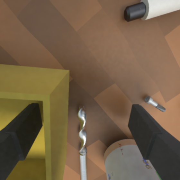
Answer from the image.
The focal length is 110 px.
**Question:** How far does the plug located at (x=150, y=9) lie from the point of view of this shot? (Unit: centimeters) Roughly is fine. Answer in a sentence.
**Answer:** From the viewpoint of this photo, the plug located at (x=150, y=9) is 8 centimetres away.

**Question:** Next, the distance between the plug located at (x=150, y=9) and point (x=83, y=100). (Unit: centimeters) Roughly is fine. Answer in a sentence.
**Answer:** The plug located at (x=150, y=9) and point (x=83, y=100) are 9 centimetres apart.

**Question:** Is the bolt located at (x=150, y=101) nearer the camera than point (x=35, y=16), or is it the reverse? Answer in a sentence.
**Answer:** From the camera's viewpoint, the closer of the bolt located at (x=150, y=101) and point (x=35, y=16) is point (x=35, y=16).

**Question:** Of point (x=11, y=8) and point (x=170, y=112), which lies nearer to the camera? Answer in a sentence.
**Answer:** Checking point (x=11, y=8) against point (x=170, y=112), the one with less depth is point (x=11, y=8).

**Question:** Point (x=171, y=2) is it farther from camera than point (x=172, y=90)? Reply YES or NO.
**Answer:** NO.

